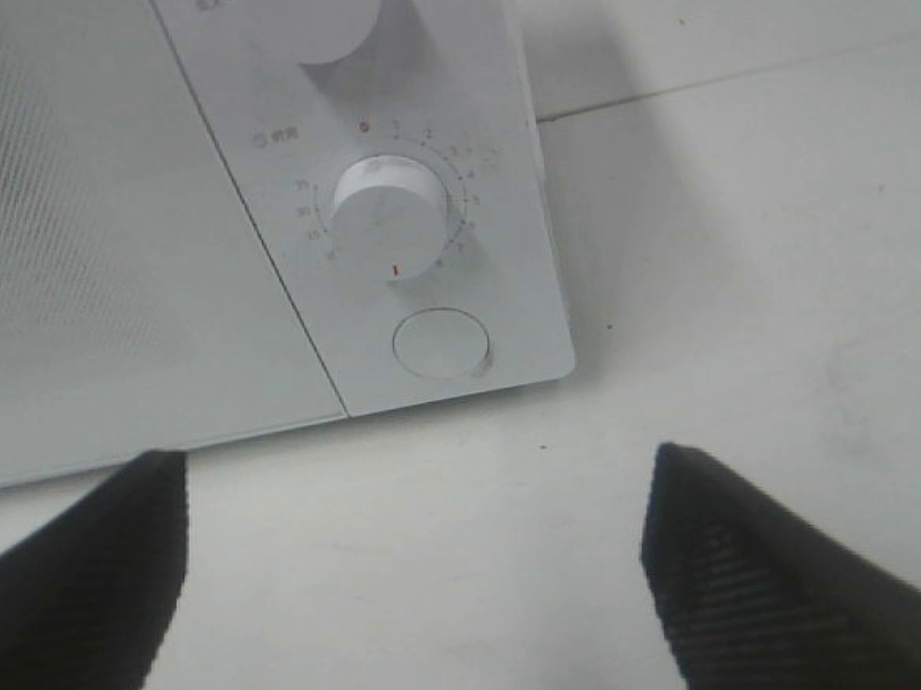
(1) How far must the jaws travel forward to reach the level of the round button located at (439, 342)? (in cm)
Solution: 16.2
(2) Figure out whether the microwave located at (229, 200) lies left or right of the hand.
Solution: left
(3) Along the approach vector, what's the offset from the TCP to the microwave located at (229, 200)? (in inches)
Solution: 5.8
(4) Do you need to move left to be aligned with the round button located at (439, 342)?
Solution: no
